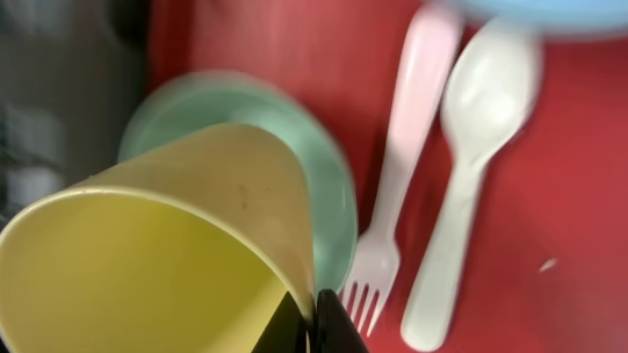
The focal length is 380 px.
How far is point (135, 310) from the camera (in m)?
0.116
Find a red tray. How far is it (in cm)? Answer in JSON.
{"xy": [298, 22], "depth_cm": 18.3}
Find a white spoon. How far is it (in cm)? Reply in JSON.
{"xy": [495, 77], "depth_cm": 15.0}
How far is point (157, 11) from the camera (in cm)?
19.8
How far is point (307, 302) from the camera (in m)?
0.078
